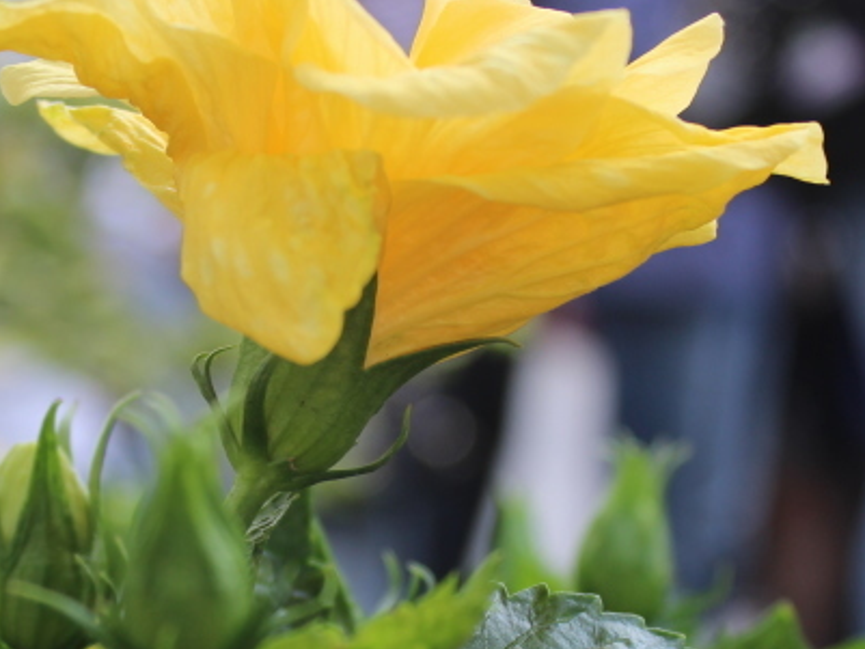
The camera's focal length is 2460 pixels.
Q: What's the range from the camera to the yellow petal @ (507, 261)? Give it in millimeters. Just the number.
A: 311
Q: Determine whether the point at (434, 320) or the green flower bud @ (188, 581) is closer to the camera.
A: green flower bud @ (188, 581)
Q: Guess how far the yellow hibiscus flower @ (382, 136) is from the lens. Give it in millimeters. Just the number.
A: 301
Q: Depth of the point at (693, 154) from the viewer? Give it in millimeters. Just the number.
A: 293
Q: distance camera the point at (199, 113)
Give it in millimeters. Just the number.
A: 305
Q: Guess how far the point at (583, 59) is from the lens. Give it in millimeters. Just the number.
A: 288
Q: Distance of the green flower bud @ (188, 581) relative to the point at (199, 113)? Give it in millimeters. Just the number.
A: 65
